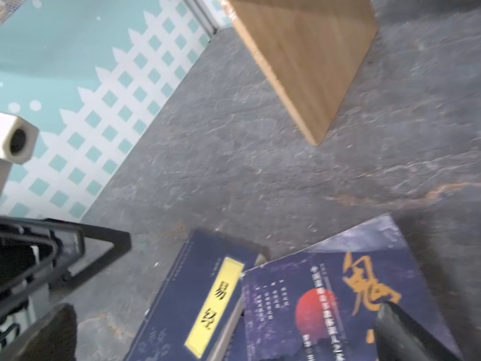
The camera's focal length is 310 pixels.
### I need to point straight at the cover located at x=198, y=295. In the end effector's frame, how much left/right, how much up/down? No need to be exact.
28 millimeters to the left, then 201 millimeters down

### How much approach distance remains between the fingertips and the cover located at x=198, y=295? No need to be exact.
175 millimeters

